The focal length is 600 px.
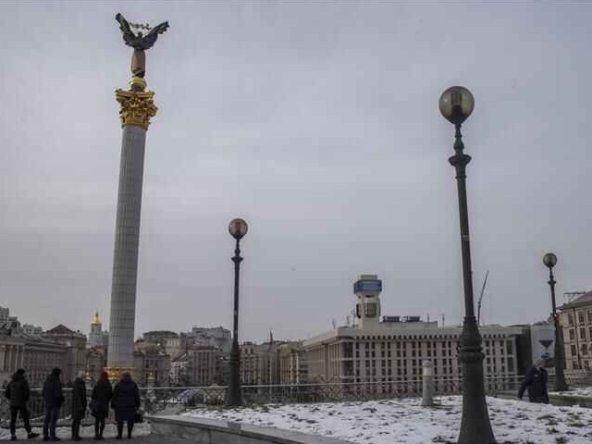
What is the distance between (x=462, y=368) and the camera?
9.04m

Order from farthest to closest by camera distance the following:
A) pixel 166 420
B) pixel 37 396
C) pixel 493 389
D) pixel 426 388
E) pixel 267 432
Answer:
pixel 493 389 → pixel 37 396 → pixel 426 388 → pixel 166 420 → pixel 267 432

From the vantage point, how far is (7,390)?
1594 centimetres

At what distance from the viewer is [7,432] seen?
54.7ft

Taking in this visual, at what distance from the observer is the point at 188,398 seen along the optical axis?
80.5 feet

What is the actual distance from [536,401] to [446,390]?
14114mm

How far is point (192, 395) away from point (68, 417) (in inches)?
185

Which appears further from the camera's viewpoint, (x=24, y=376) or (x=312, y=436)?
(x=24, y=376)

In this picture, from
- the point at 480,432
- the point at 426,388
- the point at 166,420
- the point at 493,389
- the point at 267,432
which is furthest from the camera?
the point at 493,389

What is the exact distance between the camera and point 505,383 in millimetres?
27758

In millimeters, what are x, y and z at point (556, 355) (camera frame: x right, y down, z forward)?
(10105, 5187, 23001)

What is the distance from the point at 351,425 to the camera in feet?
39.8

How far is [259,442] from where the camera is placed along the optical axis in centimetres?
1018

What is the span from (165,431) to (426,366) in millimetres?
7722

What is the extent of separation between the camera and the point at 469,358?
28.5ft

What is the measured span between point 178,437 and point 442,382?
2000 centimetres

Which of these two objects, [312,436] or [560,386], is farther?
[560,386]

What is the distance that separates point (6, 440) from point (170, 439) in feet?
13.9

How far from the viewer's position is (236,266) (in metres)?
19.7

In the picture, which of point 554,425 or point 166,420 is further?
point 166,420

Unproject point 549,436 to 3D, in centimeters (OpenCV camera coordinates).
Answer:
(419, 353, 978)

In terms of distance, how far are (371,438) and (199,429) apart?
13.5ft

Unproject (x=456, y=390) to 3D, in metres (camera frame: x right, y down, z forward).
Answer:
(7.99, 8.40, 29.74)
